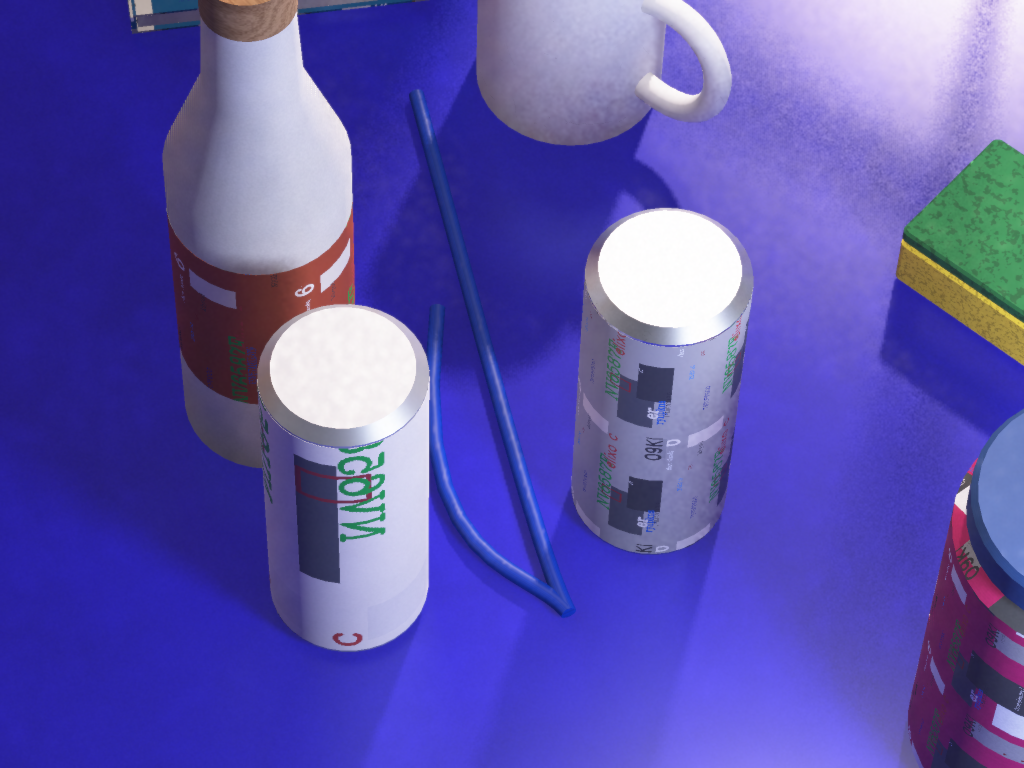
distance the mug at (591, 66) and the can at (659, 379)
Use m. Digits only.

0.2

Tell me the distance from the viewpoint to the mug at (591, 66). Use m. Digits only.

1.3

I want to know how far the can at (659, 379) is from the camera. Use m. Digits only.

1.2

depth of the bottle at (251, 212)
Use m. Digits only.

1.2

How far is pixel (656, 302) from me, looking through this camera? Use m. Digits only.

1.2

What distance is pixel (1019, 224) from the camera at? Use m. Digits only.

1.3

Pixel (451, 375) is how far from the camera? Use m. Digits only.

1.3

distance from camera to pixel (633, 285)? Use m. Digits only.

1.2

